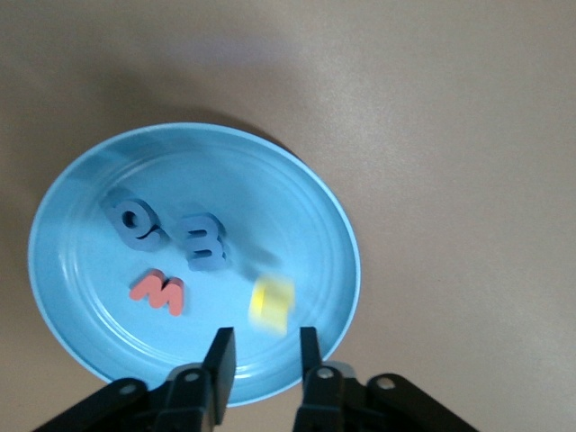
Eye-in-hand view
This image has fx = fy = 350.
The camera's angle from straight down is 20°.
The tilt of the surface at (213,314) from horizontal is 1°.
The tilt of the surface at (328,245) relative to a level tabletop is 21°.
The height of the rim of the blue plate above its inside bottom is 0.019 m.
